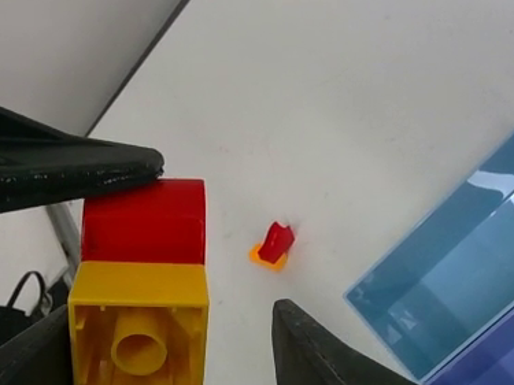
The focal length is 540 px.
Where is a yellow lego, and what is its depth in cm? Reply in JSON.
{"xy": [137, 314], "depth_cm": 12.3}
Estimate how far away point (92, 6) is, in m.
0.69
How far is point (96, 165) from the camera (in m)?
0.14
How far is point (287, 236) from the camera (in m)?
0.47
